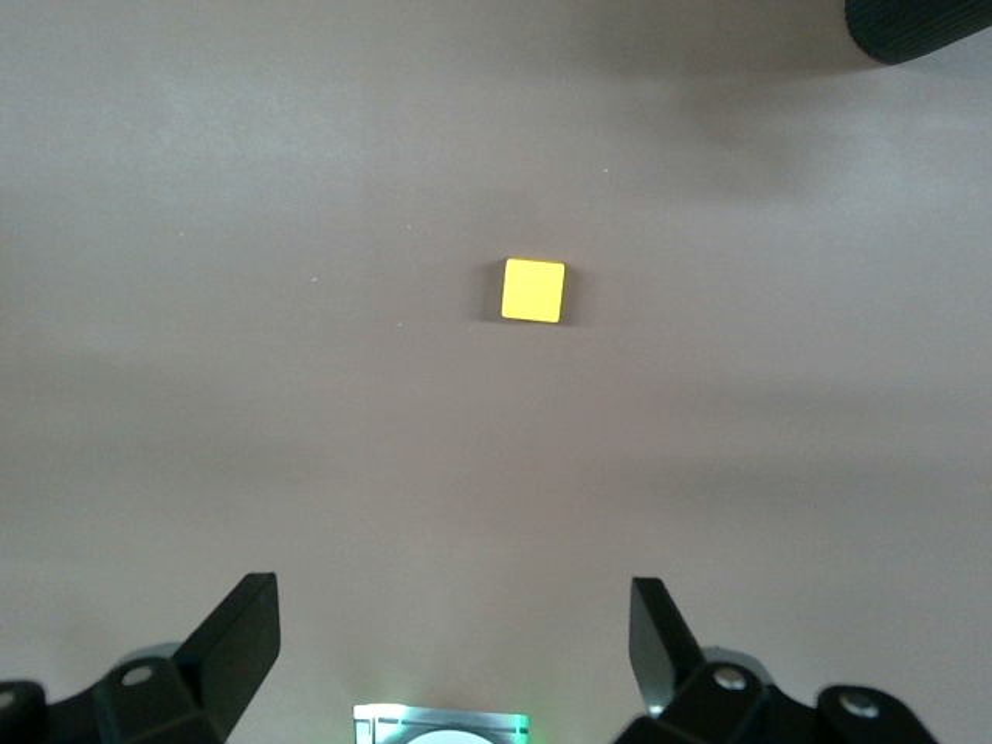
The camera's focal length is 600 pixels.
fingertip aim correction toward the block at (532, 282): right by 4.2 cm / up by 9.7 cm
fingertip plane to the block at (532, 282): 36.4 cm
